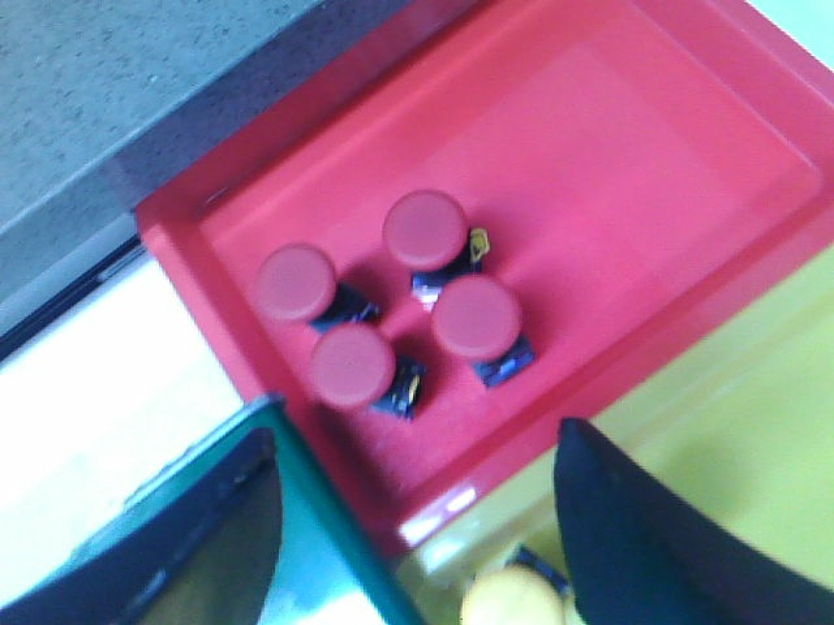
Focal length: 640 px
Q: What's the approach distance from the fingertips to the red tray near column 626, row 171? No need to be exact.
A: 25 cm
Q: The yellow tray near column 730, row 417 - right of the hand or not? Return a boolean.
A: true
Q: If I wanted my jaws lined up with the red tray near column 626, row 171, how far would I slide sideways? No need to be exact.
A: right: 11 cm
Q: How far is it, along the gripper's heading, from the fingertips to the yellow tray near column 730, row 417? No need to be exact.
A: 17 cm
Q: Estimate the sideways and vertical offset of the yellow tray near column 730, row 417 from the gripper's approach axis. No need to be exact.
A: right: 14 cm and down: 9 cm
